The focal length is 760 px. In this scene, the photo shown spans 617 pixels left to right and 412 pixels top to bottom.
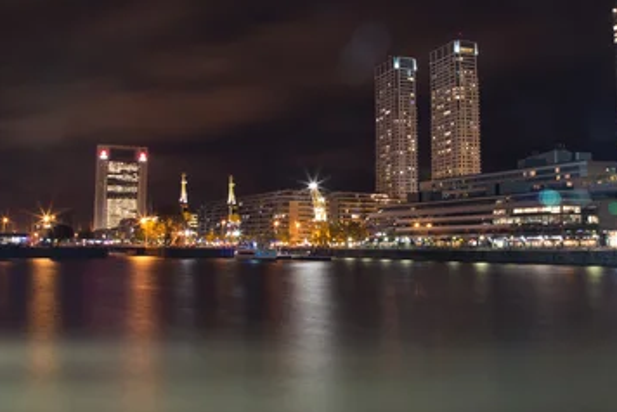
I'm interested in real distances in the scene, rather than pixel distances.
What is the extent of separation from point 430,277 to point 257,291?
66.6ft

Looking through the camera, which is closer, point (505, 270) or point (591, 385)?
point (591, 385)

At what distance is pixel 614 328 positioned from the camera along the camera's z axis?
1033 inches

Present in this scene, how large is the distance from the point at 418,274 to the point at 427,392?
56084 millimetres

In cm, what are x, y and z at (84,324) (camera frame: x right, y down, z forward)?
(-829, 438, 2910)

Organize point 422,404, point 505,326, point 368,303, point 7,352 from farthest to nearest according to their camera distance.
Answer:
point 368,303 → point 505,326 → point 7,352 → point 422,404

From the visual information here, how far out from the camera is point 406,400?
14.4 metres

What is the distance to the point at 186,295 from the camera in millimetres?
45198

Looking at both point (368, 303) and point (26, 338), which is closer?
point (26, 338)

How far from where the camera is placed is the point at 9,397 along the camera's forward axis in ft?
50.1

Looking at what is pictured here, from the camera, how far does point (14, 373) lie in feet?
59.1

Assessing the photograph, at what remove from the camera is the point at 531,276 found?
209 ft

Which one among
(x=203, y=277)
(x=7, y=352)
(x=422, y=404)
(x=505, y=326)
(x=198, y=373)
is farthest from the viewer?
(x=203, y=277)

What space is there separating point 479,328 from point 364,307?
9.70 metres

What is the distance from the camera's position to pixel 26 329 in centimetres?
2715

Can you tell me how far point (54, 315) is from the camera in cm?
3226

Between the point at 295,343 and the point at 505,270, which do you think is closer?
the point at 295,343

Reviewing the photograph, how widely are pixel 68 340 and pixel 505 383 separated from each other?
1409 centimetres

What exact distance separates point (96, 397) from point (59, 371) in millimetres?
3409

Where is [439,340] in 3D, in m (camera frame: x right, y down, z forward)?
(4.00, 4.08, 23.39)

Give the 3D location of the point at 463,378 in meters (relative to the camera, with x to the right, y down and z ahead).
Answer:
(3.39, 3.75, 16.77)

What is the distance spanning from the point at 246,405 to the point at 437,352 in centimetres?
801

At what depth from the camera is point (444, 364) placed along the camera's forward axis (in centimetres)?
1870
